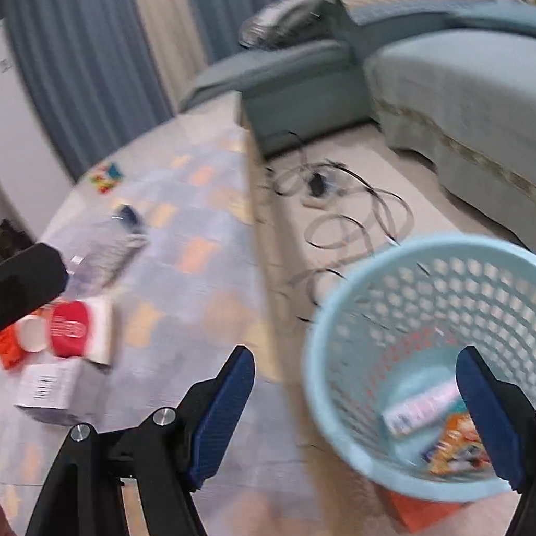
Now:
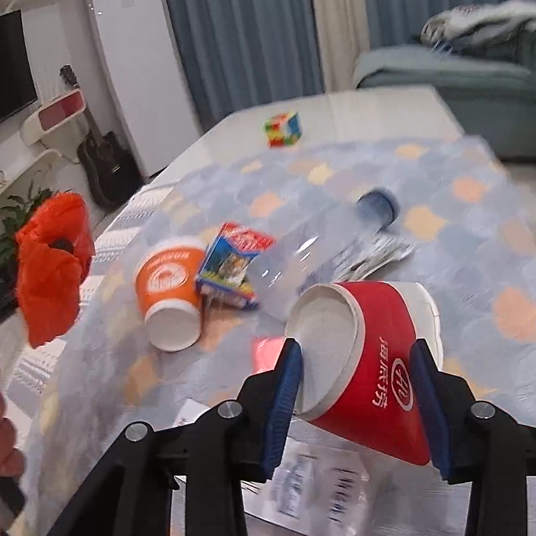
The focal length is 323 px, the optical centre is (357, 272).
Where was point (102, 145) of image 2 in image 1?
[0, 235]
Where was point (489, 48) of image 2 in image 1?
[299, 33]
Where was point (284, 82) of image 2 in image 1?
[139, 123]
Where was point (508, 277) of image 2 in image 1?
[198, 232]
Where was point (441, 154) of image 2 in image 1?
[198, 155]
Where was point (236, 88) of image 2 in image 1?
[100, 142]
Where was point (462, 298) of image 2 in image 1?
[163, 259]
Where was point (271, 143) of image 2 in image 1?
[100, 191]
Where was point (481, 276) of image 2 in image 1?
[180, 239]
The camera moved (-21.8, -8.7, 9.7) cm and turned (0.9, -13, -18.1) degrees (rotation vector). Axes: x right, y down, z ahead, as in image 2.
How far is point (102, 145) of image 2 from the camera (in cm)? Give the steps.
In image 1: (0, 235)
Lens distortion: too large to triangulate
Estimated depth ~ 140.1 cm
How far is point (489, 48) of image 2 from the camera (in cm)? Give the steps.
In image 1: (299, 33)
Lens distortion: too large to triangulate
Estimated depth ~ 101.8 cm
